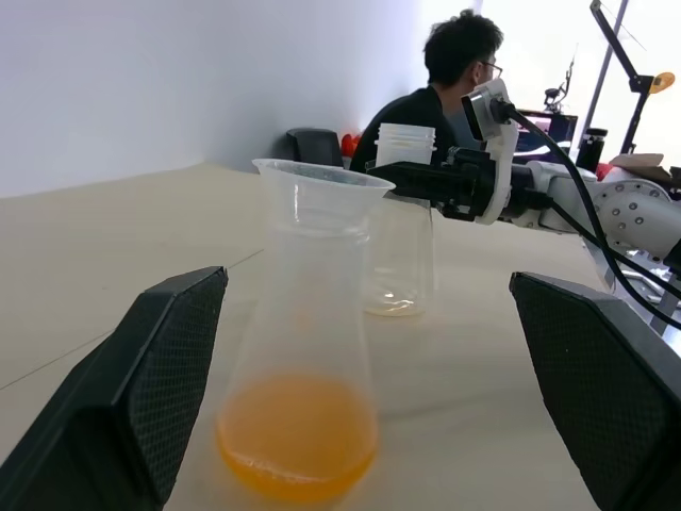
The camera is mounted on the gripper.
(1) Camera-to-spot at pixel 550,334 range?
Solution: 83 mm
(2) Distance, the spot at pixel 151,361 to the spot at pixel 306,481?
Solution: 166 mm
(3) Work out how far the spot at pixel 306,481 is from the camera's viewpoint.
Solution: 200 mm
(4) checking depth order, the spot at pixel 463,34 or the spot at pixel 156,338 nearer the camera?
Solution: the spot at pixel 156,338
